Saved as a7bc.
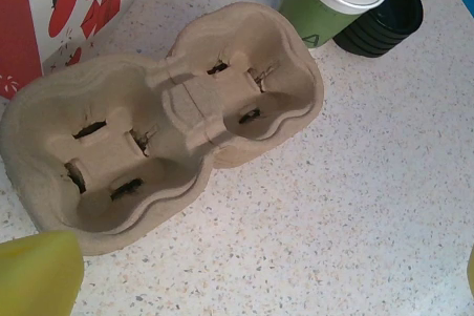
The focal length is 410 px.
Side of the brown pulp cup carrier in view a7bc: left.
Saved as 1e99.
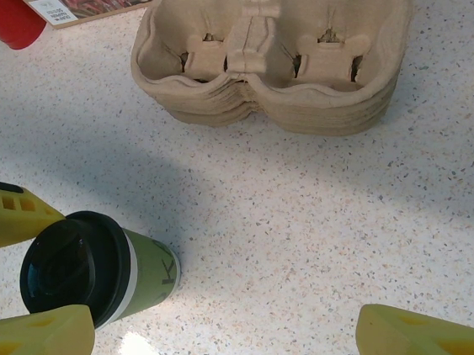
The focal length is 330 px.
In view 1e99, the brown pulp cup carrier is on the right.
